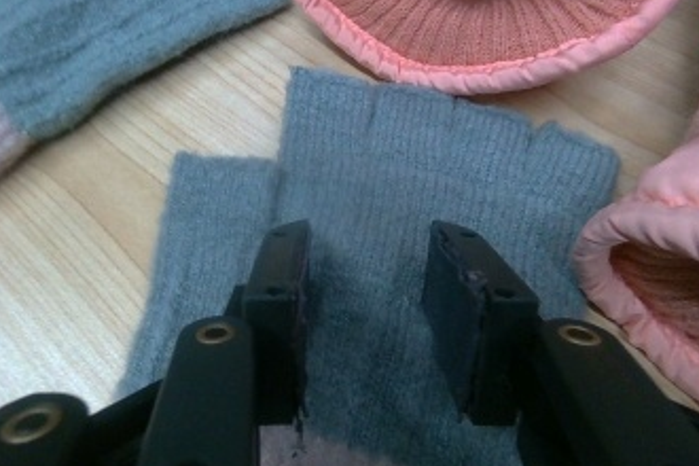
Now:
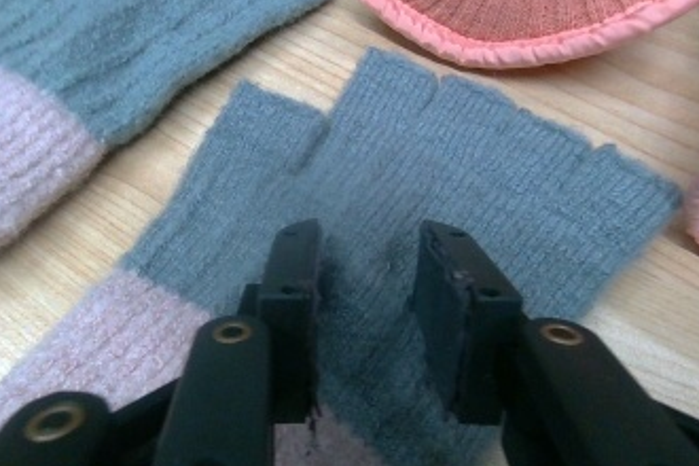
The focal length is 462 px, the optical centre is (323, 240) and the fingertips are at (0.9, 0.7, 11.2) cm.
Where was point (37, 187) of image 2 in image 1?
out of view
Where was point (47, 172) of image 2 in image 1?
out of view
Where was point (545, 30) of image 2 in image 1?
[480, 59]
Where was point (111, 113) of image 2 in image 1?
[37, 106]
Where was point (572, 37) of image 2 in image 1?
[504, 68]
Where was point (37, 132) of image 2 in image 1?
out of view
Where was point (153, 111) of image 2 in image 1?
[80, 107]
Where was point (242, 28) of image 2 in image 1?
[183, 31]
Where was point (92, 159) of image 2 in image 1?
[12, 150]
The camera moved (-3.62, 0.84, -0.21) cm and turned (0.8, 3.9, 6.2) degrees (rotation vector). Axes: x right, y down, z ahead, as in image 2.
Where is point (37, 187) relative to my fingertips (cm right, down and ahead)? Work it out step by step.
In image 1: out of view, so can't triangulate
Depth ~ 11.9 cm
Right of the camera = (x - centre x) * depth / focal length = (37 - 323) * 11.9 / 462 = -7.4 cm
Down from the camera = (y - centre y) * depth / focal length = (187 - 240) * 11.9 / 462 = -1.4 cm
From the fingertips = (right, down, depth) - fingertips = (-7.4, -1.4, 11.9) - (0.9, 0.7, 11.2) = (-8.3, -2.1, 0.7) cm
Would the fingertips close on that exact spot? no
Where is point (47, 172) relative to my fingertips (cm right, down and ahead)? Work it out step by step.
In image 1: out of view, so can't triangulate
Depth ~ 12.0 cm
Right of the camera = (x - centre x) * depth / focal length = (47 - 323) * 12.0 / 462 = -7.2 cm
Down from the camera = (y - centre y) * depth / focal length = (172 - 240) * 12.0 / 462 = -1.8 cm
From the fingertips = (right, down, depth) - fingertips = (-7.2, -1.8, 12.0) - (0.9, 0.7, 11.2) = (-8.1, -2.5, 0.8) cm
Would the fingertips close on that exact spot? no
